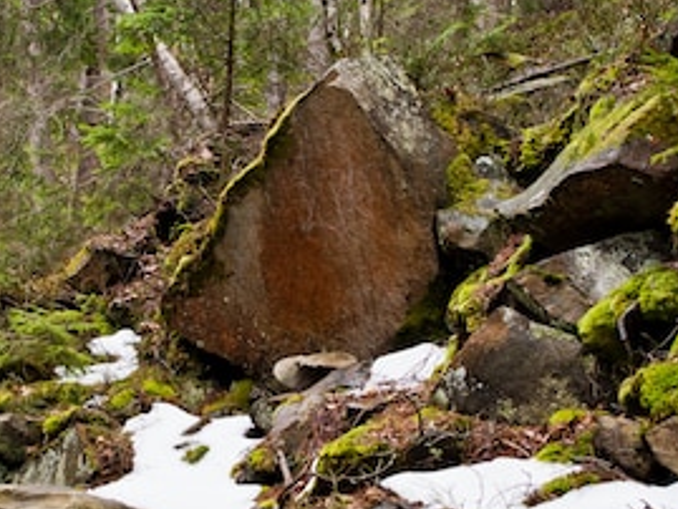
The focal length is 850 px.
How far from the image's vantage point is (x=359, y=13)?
1139 centimetres

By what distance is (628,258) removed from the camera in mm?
5893

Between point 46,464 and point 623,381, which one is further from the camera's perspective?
point 46,464

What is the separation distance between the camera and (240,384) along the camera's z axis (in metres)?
7.61

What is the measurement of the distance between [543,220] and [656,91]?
1096 mm

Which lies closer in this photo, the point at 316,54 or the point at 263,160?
the point at 263,160

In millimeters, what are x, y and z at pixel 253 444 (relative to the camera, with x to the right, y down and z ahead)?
(-670, 1478, 6445)

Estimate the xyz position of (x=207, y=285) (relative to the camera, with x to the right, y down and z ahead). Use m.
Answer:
(-1.19, 0.29, 7.54)

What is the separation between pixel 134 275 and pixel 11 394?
2.46 metres

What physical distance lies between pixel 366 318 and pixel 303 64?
16.7 ft

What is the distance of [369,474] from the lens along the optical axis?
4826 millimetres

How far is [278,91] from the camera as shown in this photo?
1137 centimetres

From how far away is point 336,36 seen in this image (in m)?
10.8

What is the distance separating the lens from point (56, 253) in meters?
10.9

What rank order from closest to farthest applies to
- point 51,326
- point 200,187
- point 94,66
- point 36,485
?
1. point 36,485
2. point 51,326
3. point 200,187
4. point 94,66

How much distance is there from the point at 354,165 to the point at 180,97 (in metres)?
4.64

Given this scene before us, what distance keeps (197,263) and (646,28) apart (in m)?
4.27

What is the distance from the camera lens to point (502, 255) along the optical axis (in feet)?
22.5

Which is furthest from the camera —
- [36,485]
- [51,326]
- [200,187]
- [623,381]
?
[200,187]

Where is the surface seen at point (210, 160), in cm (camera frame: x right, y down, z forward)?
(-157, -112, 1025)

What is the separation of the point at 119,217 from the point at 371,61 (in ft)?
15.1

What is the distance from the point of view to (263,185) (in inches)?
293

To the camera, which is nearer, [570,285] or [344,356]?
[570,285]
